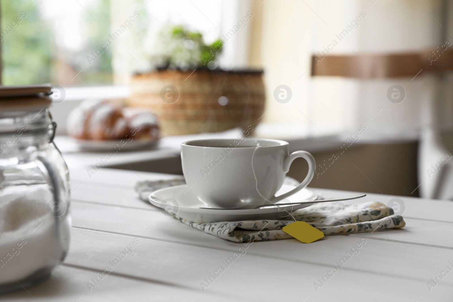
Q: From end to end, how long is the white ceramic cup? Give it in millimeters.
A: 116 mm
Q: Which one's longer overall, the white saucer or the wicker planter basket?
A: the wicker planter basket
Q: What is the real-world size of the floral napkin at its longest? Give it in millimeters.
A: 231 mm
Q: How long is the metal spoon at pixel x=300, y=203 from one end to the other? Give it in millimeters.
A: 143 mm
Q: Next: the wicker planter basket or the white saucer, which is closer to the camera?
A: the white saucer
